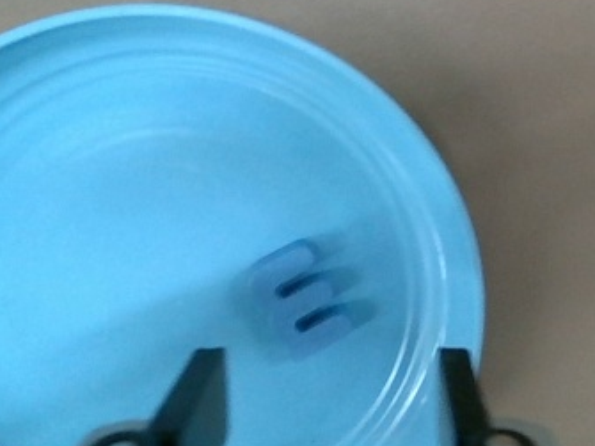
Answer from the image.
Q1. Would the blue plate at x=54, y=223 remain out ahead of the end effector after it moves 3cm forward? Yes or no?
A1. Yes.

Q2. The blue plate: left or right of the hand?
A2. Left.

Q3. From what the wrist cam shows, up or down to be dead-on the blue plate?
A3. Up.

